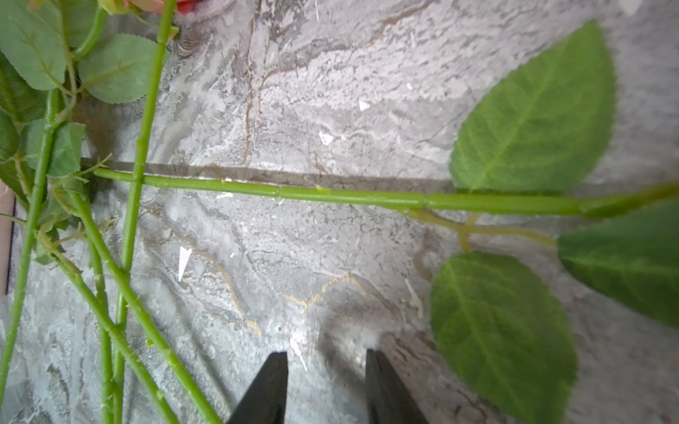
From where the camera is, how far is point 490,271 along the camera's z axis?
0.255ft

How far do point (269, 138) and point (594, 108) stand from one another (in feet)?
0.382

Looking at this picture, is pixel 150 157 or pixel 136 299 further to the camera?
pixel 150 157

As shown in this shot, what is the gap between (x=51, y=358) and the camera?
8.22 inches

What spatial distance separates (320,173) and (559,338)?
0.301ft

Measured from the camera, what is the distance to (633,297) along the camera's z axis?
2.74 inches

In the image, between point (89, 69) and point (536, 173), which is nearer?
point (536, 173)

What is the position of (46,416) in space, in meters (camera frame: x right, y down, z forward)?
(-0.246, 0.161, 0.206)

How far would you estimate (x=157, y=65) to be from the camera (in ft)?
0.470

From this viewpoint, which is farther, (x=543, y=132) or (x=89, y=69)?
(x=89, y=69)

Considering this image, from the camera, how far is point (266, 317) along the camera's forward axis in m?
0.121

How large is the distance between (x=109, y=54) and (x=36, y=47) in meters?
0.031

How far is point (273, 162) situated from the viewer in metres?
0.124

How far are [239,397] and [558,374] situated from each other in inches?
5.03

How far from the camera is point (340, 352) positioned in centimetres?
10.5

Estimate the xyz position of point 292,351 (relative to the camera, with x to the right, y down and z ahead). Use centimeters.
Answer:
(-2.1, 5.8, 11.4)

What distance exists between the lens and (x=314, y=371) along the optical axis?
109 millimetres

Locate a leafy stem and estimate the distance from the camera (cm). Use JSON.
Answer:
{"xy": [294, 193], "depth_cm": 10.3}
